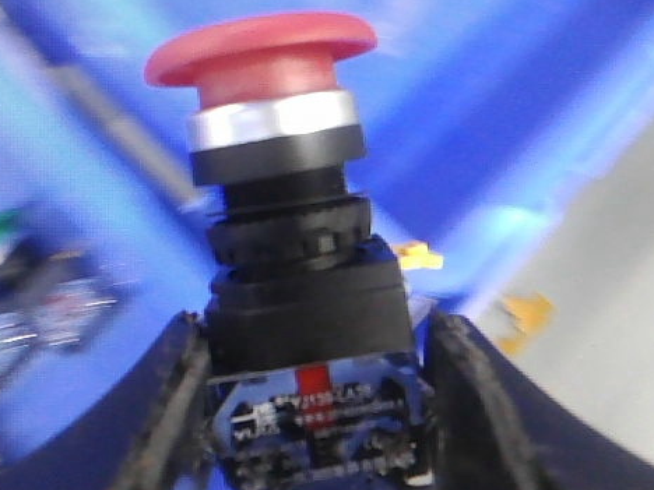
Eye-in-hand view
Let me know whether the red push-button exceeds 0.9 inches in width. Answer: No.
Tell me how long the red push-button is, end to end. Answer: About 1.5 inches.
